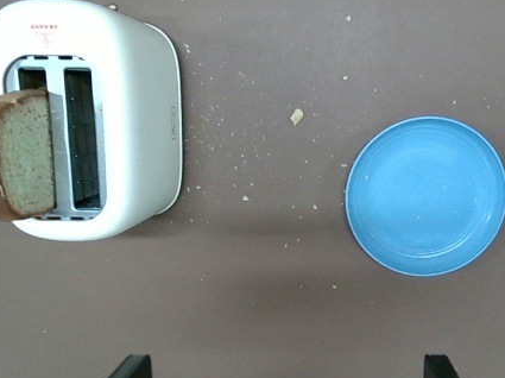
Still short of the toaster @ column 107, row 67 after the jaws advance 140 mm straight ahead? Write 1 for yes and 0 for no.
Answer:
1
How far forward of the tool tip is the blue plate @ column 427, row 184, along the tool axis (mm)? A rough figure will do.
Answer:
417 mm
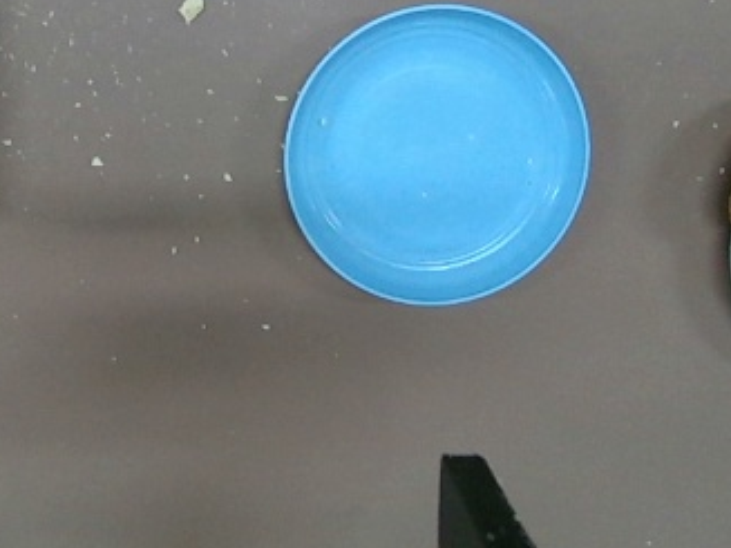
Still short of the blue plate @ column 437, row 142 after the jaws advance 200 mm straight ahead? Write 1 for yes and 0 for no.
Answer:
1
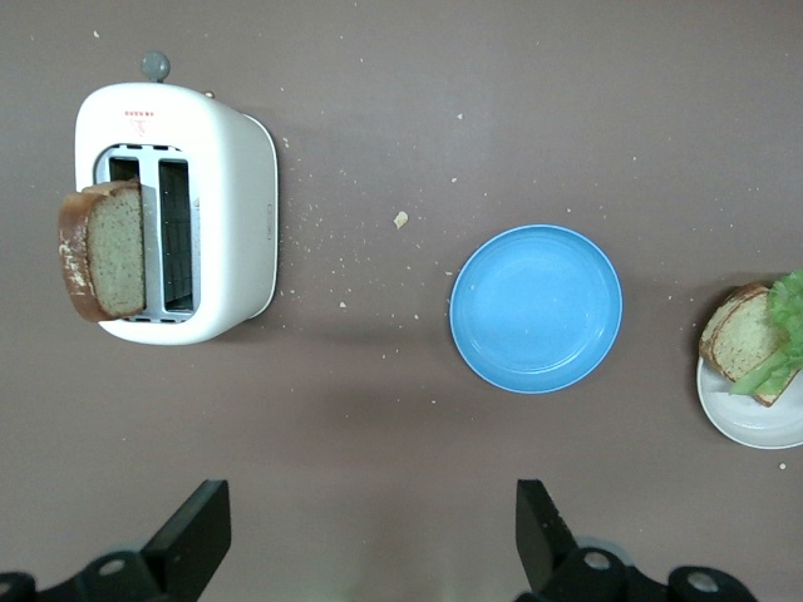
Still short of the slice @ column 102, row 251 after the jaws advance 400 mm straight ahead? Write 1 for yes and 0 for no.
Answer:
0
